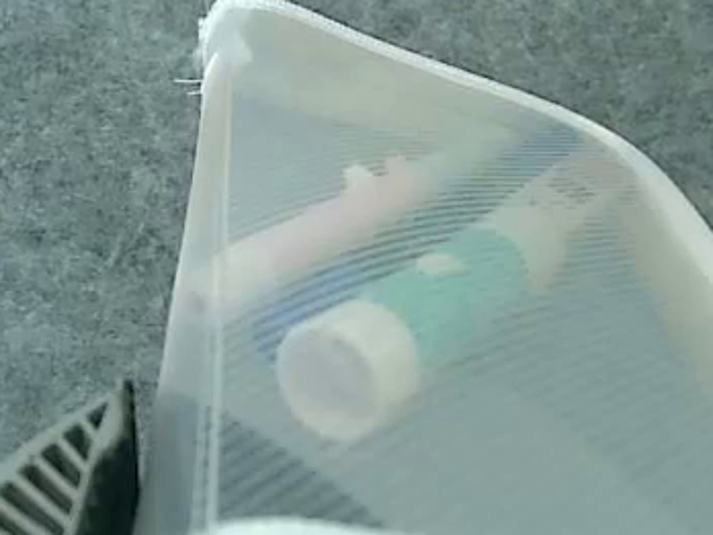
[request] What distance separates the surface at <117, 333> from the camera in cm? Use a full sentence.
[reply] From where the picture was taken, the surface at <117, 333> is about 23.3 centimeters away.
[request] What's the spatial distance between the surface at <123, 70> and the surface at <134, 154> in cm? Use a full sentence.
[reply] Measured in 3D, the distance from the surface at <123, 70> to the surface at <134, 154> is 2.2 centimeters.
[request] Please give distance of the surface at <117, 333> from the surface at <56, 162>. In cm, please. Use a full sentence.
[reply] The vector from the surface at <117, 333> to the surface at <56, 162> has a length of 4.7 centimeters.
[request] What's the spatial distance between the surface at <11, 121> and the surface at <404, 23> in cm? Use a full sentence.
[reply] The segment joining the surface at <11, 121> and the surface at <404, 23> has a length of 10.8 centimeters.
